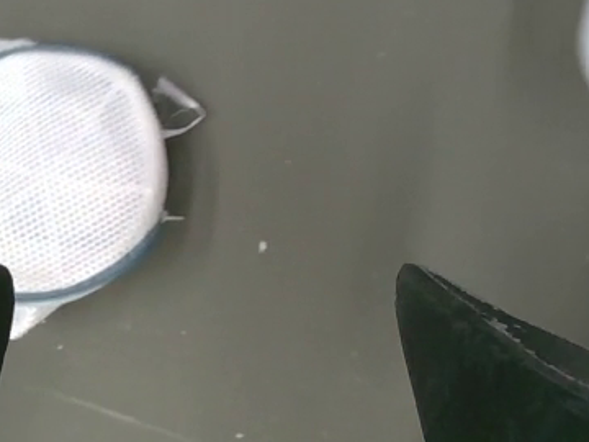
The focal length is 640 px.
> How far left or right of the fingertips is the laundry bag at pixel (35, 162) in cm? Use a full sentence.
The TCP must translate sideways to align with the laundry bag at pixel (35, 162), by 10.3 centimeters to the left.
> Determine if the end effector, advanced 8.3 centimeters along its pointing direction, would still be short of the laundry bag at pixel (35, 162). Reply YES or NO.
YES
